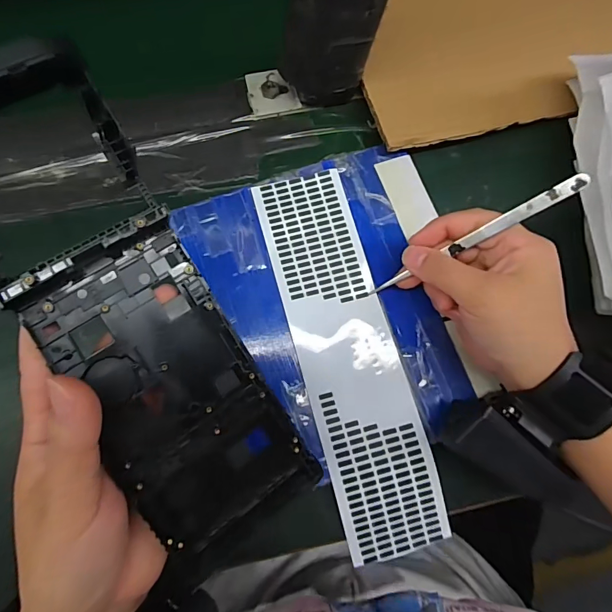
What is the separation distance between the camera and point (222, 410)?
0.632ft

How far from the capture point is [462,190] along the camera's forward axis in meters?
0.326

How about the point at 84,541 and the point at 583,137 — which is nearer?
the point at 84,541

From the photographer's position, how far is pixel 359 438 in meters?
0.277

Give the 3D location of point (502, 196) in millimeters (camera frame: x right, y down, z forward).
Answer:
(147, -86, 324)

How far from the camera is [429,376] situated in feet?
0.950

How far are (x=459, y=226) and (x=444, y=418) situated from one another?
12.4 cm

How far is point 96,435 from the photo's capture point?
151 mm

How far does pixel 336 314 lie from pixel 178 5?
737mm

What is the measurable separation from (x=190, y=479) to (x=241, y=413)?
1.40 inches

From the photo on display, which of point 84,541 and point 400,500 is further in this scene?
point 400,500

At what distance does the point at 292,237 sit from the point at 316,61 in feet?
0.392

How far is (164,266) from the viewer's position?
0.185 meters

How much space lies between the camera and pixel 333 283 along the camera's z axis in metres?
0.289

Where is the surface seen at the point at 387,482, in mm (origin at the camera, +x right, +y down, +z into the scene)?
(48, 107, 277)

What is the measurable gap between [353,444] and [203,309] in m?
0.143

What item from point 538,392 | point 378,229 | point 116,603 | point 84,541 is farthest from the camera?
point 378,229

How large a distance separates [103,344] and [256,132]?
0.692ft

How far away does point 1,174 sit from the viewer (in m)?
0.283

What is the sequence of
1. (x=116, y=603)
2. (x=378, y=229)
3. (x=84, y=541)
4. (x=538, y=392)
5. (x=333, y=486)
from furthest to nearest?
(x=378, y=229) → (x=333, y=486) → (x=538, y=392) → (x=116, y=603) → (x=84, y=541)

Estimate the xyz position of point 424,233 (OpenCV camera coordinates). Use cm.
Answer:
(7.4, -4.8, 26.8)

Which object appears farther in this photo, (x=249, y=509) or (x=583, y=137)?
(x=583, y=137)

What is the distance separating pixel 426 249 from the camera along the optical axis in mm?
264
